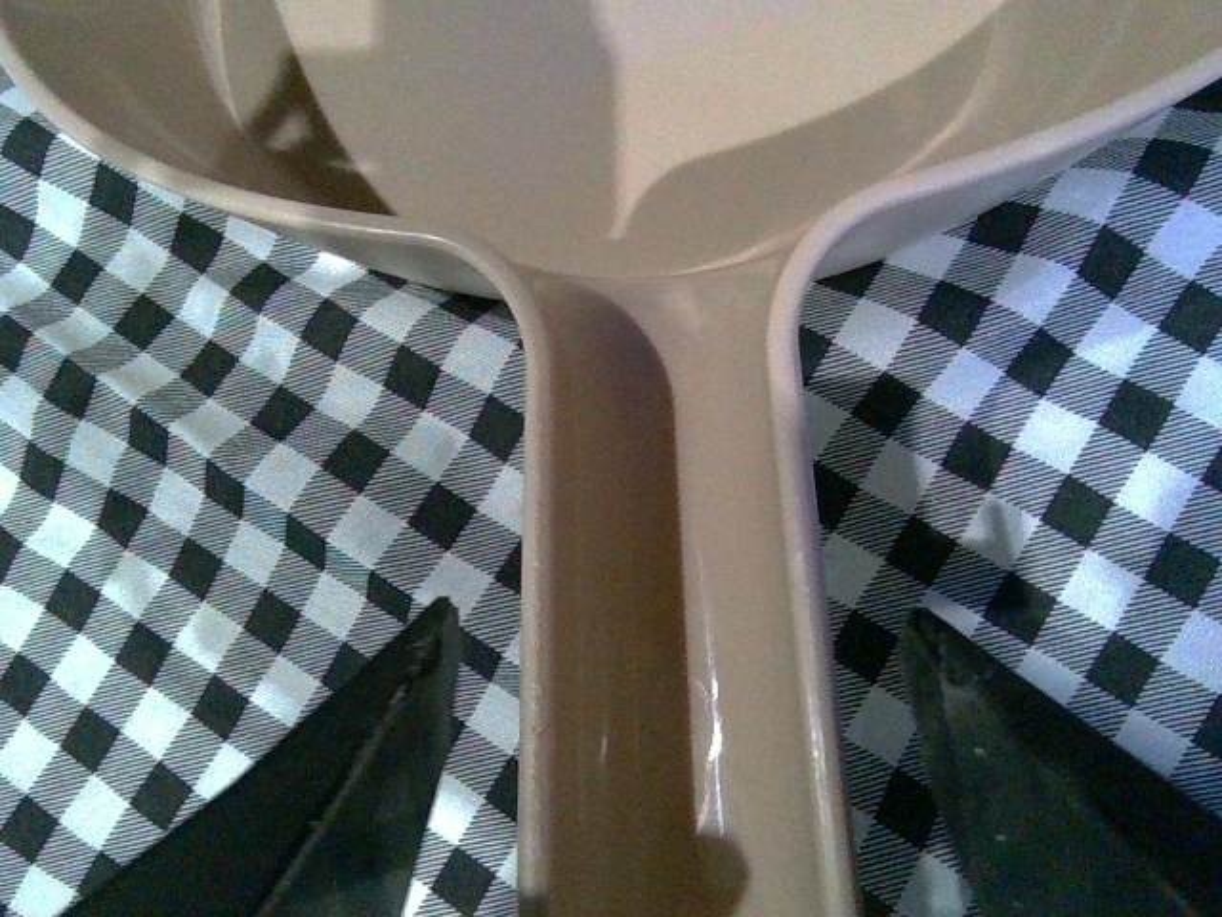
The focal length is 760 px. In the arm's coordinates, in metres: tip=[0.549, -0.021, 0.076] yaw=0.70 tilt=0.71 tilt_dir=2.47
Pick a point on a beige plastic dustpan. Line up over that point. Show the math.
Beige plastic dustpan: at (642, 170)
Spot straight below the gripper: (678, 628)
Error right in the image ~ -0.011 m
Error up in the image ~ 0.091 m
Image right, in the arm's axes = (cos(yaw), sin(yaw)) = (cos(0.70), sin(0.70)) = (0.765, 0.644)
Image up, in the arm's axes = (-sin(yaw), cos(yaw)) = (-0.644, 0.765)
Move = error right * image right + error up * image up = -0.011 * (0.765, 0.644) + 0.091 * (-0.644, 0.765) = (-0.067, 0.063) m
Target = tip + move = (0.549, -0.021) + (-0.067, 0.063) = (0.482, 0.042) m
Length of the move = sqrt((-0.067)**2 + 0.063**2) = 0.092 m
Lined up to begin with (within 0.02 m)? 0.092 >= 0.02, so no
